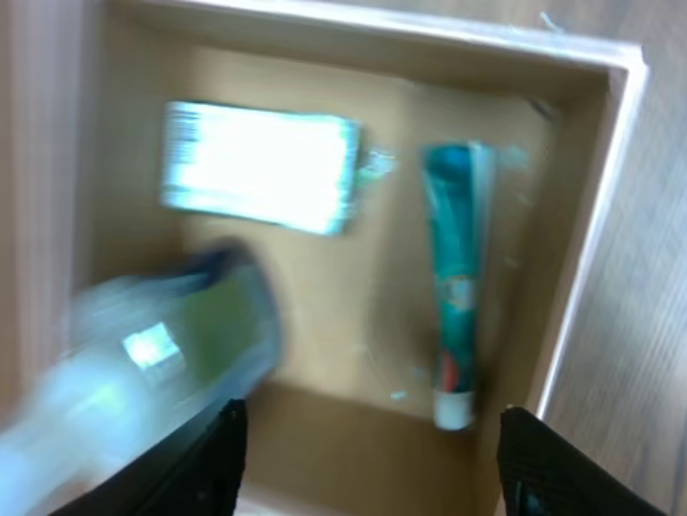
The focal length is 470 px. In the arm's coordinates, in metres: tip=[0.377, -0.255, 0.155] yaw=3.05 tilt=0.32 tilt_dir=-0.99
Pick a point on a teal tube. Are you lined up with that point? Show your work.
Teal tube: at (455, 273)
Going straight down, the gripper lands at: (428, 263)
Error right in the picture ≈ 0.014 m
Error up in the picture ≈ -0.002 m
Picture right, in the arm's axes = (cos(yaw), sin(yaw)) = (cos(3.05), sin(3.05)) = (-0.996, 0.091)
Picture up, in the arm's axes = (-sin(yaw), cos(yaw)) = (-0.091, -0.996)
Move = error right × picture right + error up × picture up = 0.014 × (-0.996, 0.091) + (-0.002) × (-0.091, -0.996) = (-0.014, 0.003) m
New position = tip + move = (0.377, -0.255) + (-0.014, 0.003) = (0.363, -0.252) m
Distance to move = √((-0.014)² + 0.003²) = 0.014 m
Lined up (within 0.02 m)? 0.014 < 0.02, so yes
